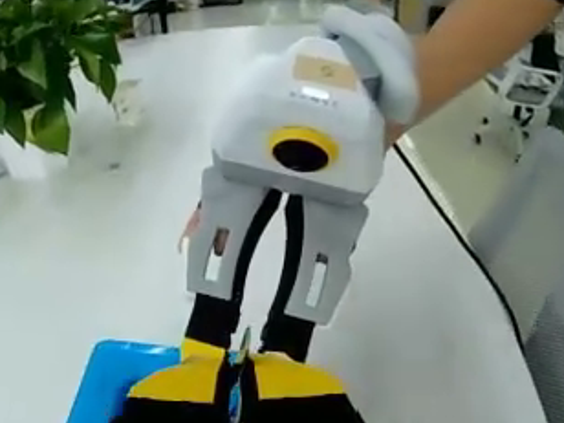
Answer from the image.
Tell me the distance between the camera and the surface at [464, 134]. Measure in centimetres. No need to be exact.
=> It's 232 cm away.
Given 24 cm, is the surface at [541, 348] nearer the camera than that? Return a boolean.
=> false
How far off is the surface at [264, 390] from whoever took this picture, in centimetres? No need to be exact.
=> Approximately 9 cm.
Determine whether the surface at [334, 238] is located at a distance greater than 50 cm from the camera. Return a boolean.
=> false
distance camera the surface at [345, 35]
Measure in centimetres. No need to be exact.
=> It's about 16 cm away.
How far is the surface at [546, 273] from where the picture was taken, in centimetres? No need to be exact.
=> I'd say 33 cm.
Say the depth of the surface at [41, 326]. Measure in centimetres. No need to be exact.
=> It's roughly 32 cm from the lens.
